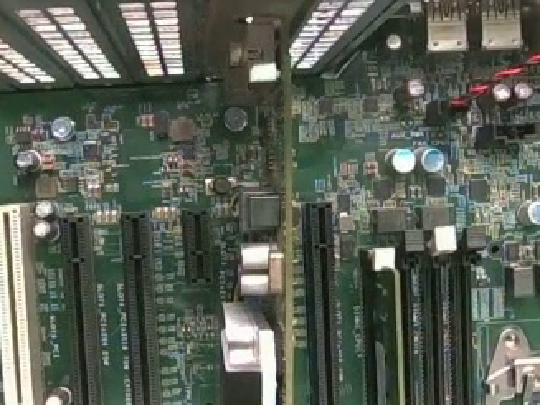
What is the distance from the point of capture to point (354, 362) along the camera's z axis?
0.23 m

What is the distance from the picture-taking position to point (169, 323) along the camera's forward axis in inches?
8.77

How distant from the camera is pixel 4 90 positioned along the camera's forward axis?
21.0cm

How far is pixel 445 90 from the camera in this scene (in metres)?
0.23

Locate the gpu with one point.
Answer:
[250,376]

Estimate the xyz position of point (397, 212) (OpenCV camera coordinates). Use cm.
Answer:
(4.3, 0.4, 22.8)

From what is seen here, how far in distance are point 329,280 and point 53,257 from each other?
9.5 centimetres

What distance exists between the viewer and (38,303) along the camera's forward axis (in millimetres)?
216

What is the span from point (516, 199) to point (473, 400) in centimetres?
7.2

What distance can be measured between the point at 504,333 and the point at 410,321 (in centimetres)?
3.5

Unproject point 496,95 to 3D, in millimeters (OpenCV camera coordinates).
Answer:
(75, -35, 222)

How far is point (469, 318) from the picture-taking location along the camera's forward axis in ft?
0.76

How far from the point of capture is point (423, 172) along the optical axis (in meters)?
0.23

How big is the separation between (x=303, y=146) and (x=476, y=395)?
0.11 metres

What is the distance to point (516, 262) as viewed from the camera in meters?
0.23

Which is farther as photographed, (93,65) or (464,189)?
(464,189)

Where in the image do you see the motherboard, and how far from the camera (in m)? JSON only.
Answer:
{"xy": [121, 146], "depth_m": 0.221}

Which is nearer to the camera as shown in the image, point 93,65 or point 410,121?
point 93,65
